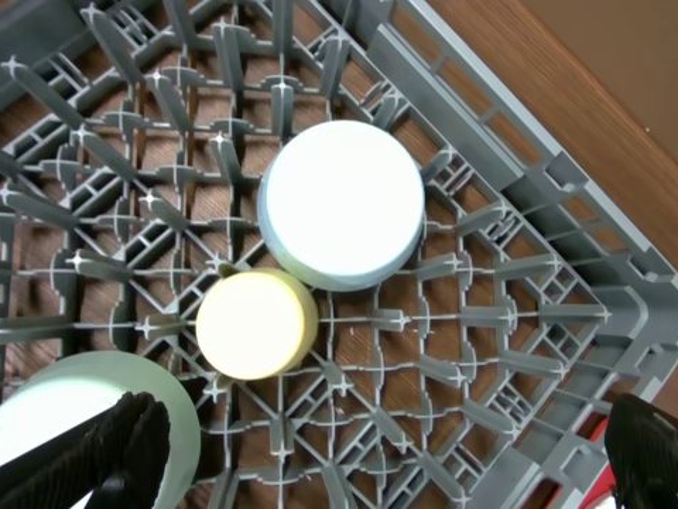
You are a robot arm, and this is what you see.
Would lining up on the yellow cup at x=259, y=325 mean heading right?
no

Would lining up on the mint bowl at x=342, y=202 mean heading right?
no

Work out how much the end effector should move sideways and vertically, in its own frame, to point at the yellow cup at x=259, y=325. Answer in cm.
left 6.8, down 6.9

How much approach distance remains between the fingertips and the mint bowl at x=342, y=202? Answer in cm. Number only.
20.0

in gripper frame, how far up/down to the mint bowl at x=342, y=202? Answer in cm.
down 2.4

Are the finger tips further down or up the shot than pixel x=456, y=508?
up

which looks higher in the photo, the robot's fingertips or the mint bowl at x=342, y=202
the mint bowl at x=342, y=202

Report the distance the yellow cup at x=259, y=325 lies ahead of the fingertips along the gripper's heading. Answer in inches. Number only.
5.2

